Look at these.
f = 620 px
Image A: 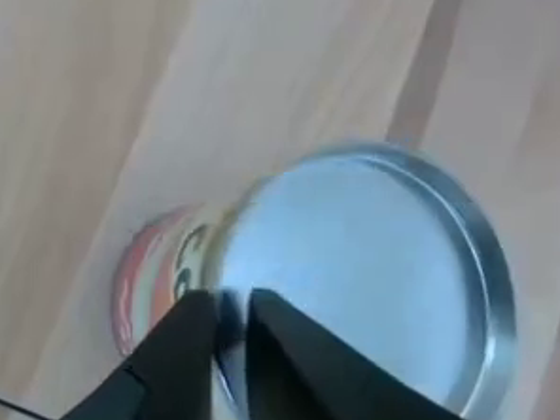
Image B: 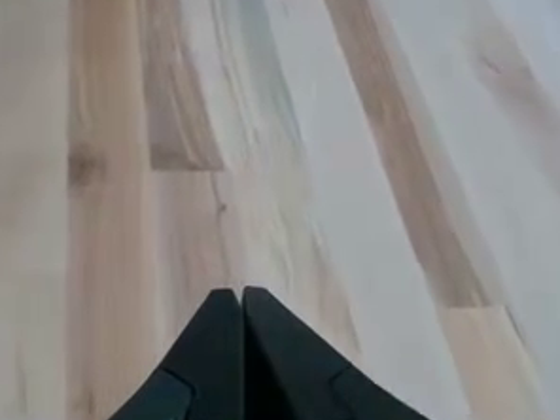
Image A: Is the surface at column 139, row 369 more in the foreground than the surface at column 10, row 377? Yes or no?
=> Yes.
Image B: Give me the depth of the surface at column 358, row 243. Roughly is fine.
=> 0.33 m.
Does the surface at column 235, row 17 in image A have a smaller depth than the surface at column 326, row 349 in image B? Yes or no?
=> No.
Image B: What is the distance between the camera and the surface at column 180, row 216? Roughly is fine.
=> 0.31 m.
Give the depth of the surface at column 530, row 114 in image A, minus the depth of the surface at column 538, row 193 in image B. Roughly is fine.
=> -0.08 m.
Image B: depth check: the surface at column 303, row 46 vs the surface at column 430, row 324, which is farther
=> The surface at column 303, row 46.
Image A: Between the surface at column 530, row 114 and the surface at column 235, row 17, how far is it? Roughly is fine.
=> 0.15 m.
